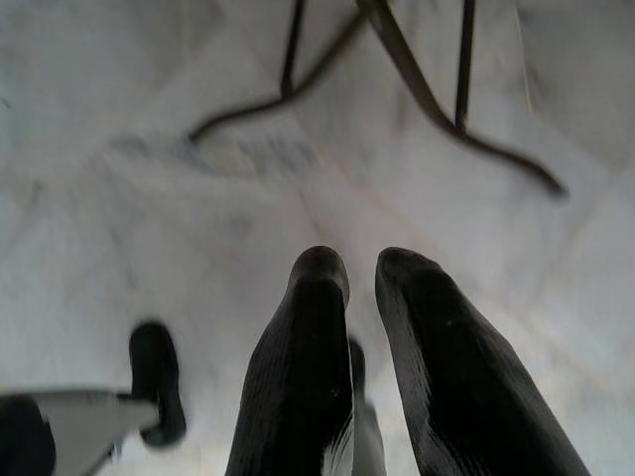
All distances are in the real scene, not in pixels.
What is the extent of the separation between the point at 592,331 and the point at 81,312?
2.732 feet

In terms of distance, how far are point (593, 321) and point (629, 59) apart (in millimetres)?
533

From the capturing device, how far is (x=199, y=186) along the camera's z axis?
706mm

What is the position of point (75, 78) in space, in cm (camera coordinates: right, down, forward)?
(-51.8, -33.3, 85.6)

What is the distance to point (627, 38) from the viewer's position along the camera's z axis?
79.8cm

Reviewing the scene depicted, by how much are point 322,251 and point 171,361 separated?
0.632 meters

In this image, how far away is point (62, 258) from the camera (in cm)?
70.2

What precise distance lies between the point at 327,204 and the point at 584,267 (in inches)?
16.74

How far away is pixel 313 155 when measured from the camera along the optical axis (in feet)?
2.294

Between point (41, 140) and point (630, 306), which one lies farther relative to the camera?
point (41, 140)

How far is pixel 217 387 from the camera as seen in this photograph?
0.641 metres

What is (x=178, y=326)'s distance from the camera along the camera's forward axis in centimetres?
66.2

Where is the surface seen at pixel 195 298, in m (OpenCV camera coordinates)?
(-0.202, 0.109, 0.667)

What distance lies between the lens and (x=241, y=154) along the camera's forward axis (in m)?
0.713

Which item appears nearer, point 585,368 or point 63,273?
point 585,368

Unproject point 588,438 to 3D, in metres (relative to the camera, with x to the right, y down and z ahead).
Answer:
(0.406, 0.306, 0.593)

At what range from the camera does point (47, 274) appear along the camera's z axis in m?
0.698

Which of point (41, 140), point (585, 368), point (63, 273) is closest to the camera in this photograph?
point (585, 368)

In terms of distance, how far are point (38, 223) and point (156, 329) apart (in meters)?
0.308

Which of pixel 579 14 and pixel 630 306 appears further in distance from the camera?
pixel 579 14

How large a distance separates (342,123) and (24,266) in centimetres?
61.8

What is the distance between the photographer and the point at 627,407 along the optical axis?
1.956 feet

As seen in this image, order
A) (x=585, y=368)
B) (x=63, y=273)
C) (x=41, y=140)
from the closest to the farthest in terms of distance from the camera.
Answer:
(x=585, y=368)
(x=63, y=273)
(x=41, y=140)
